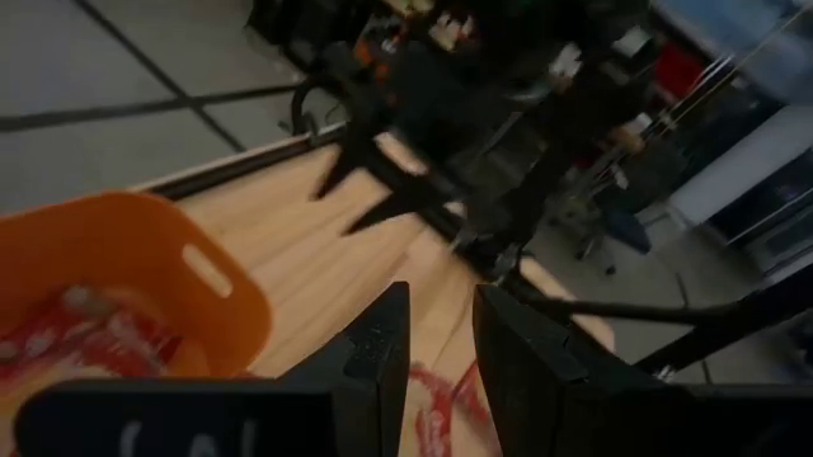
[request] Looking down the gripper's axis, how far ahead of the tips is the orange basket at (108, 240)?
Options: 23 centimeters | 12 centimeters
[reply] 23 centimeters
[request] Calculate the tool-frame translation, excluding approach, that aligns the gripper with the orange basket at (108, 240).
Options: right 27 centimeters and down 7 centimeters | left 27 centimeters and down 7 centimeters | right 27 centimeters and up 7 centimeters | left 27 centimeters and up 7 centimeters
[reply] left 27 centimeters and down 7 centimeters
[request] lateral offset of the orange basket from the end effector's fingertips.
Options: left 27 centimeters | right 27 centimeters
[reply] left 27 centimeters
